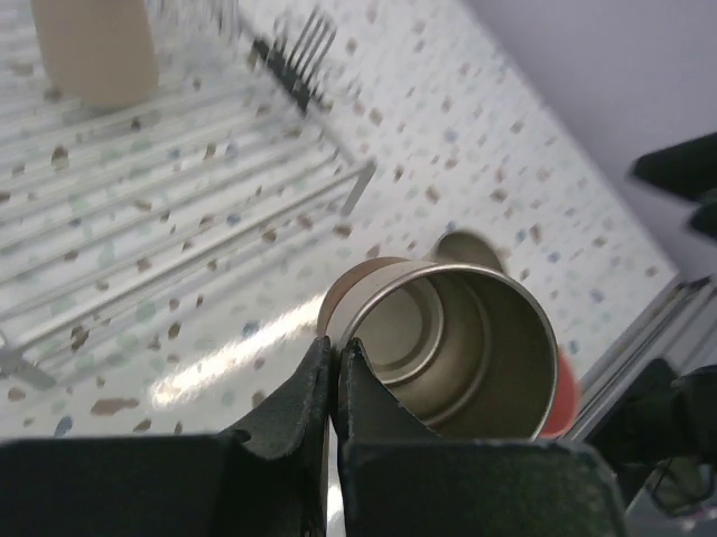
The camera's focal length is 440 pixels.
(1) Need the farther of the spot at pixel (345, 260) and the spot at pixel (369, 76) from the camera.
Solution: the spot at pixel (369, 76)
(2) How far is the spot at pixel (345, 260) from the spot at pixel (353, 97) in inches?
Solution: 8.6 inches
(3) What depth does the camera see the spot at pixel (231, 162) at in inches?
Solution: 17.2 inches
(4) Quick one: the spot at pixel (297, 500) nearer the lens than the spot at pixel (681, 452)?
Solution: yes
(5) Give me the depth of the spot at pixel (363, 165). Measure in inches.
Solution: 14.7 inches
